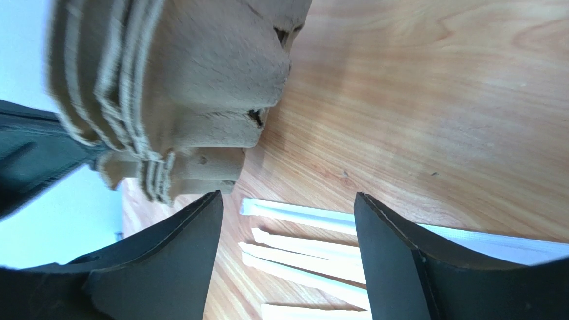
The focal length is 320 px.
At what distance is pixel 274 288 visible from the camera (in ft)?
0.891

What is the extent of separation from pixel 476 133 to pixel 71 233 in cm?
92.5

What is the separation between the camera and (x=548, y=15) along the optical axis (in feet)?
0.369

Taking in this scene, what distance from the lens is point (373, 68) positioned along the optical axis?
17.3 cm

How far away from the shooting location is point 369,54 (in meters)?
0.174

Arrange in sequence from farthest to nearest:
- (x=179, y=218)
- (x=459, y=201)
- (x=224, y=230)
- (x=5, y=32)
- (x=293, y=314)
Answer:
(x=5, y=32), (x=224, y=230), (x=293, y=314), (x=459, y=201), (x=179, y=218)

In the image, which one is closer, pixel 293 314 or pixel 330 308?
pixel 330 308

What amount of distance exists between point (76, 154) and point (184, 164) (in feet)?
0.194

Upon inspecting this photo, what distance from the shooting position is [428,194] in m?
0.154

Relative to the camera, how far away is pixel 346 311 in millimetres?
203

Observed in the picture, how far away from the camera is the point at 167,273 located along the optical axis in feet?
0.278

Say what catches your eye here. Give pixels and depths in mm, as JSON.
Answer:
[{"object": "straws", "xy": [303, 246], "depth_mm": 230}]

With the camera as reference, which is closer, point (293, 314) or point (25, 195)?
point (25, 195)

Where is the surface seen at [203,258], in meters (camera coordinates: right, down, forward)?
(-0.030, 0.037, 0.118)

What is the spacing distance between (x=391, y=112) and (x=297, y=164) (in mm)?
85

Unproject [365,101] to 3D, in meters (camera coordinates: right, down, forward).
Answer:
(0.046, -0.034, 0.179)

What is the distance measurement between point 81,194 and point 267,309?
69.9cm

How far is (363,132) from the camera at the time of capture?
18.2cm
